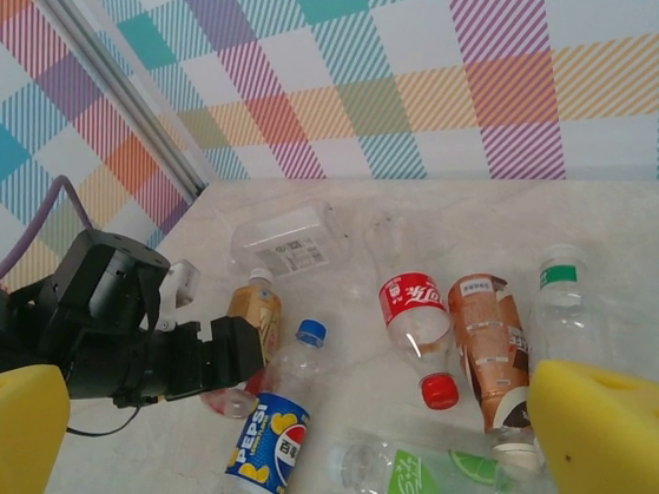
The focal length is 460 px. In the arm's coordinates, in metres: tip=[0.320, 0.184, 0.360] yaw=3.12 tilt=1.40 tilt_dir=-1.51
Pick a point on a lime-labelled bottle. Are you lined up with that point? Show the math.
Lime-labelled bottle: pixel (413, 474)
Spot straight below the gripper: below the image
Gap right in the image ~ -0.033 m
Gap up in the image ~ 0.102 m
Image right, in the arm's axes = (cos(yaw), sin(yaw)) = (cos(3.12), sin(3.12)) = (-1.000, 0.022)
Image up, in the arm's axes = (-sin(yaw), cos(yaw)) = (-0.022, -1.000)
Move = gap right * image right + gap up * image up = -0.033 * (-1.000, 0.022) + 0.102 * (-0.022, -1.000) = (0.031, -0.103) m
Goal = tip + move = (0.320, 0.184) + (0.031, -0.103) = (0.351, 0.081) m
Distance to move = sqrt(0.031**2 + (-0.103)**2) = 0.108 m
Lined up (within 0.02 m)? 0.108 >= 0.02, so no
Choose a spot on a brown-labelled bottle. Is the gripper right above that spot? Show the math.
Brown-labelled bottle: pixel (486, 341)
Spot straight below the gripper: below the image
Gap right in the image ~ 0.050 m
Gap up in the image ~ 0.195 m
Image right, in the arm's axes = (cos(yaw), sin(yaw)) = (cos(3.12), sin(3.12)) = (-1.000, 0.022)
Image up, in the arm's axes = (-sin(yaw), cos(yaw)) = (-0.022, -1.000)
Move = gap right * image right + gap up * image up = 0.050 * (-1.000, 0.022) + 0.195 * (-0.022, -1.000) = (-0.054, -0.194) m
Goal = tip + move = (0.320, 0.184) + (-0.054, -0.194) = (0.266, -0.010) m
Distance to move = sqrt((-0.054)**2 + (-0.194)**2) = 0.201 m
Lined up (within 0.02 m)? 0.201 >= 0.02, so no
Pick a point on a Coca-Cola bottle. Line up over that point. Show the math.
Coca-Cola bottle: pixel (413, 305)
Spot straight below the gripper: below the image
Gap right in the image ~ 0.000 m
Gap up in the image ~ 0.248 m
Image right, in the arm's axes = (cos(yaw), sin(yaw)) = (cos(3.12), sin(3.12)) = (-1.000, 0.022)
Image up, in the arm's axes = (-sin(yaw), cos(yaw)) = (-0.022, -1.000)
Move = gap right * image right + gap up * image up = 0.000 * (-1.000, 0.022) + 0.248 * (-0.022, -1.000) = (-0.005, -0.248) m
Goal = tip + move = (0.320, 0.184) + (-0.005, -0.248) = (0.315, -0.064) m
Distance to move = sqrt((-0.005)**2 + (-0.248)**2) = 0.248 m
Already lined up (within 0.02 m)? 0.248 >= 0.02, so no
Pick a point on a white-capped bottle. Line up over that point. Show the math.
White-capped bottle: pixel (557, 275)
Spot straight below the gripper: below the image
Gap right in the image ~ 0.130 m
Gap up in the image ~ 0.248 m
Image right, in the arm's axes = (cos(yaw), sin(yaw)) = (cos(3.12), sin(3.12)) = (-1.000, 0.022)
Image up, in the arm's axes = (-sin(yaw), cos(yaw)) = (-0.022, -1.000)
Move = gap right * image right + gap up * image up = 0.130 * (-1.000, 0.022) + 0.248 * (-0.022, -1.000) = (-0.135, -0.245) m
Goal = tip + move = (0.320, 0.184) + (-0.135, -0.245) = (0.185, -0.061) m
Distance to move = sqrt((-0.135)**2 + (-0.245)**2) = 0.280 m
Already lined up (within 0.02 m)? 0.280 >= 0.02, so no
